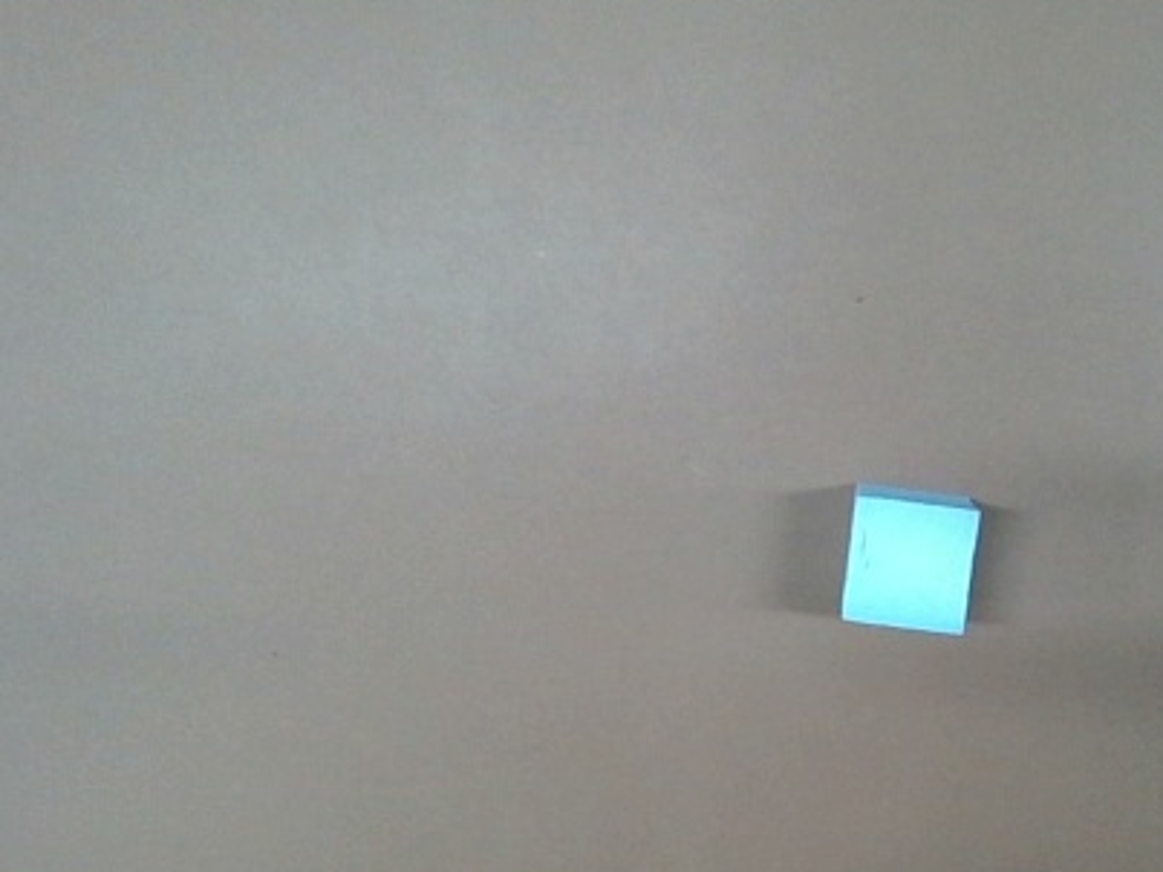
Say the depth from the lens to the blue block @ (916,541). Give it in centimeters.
53 cm
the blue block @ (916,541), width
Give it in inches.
2 in
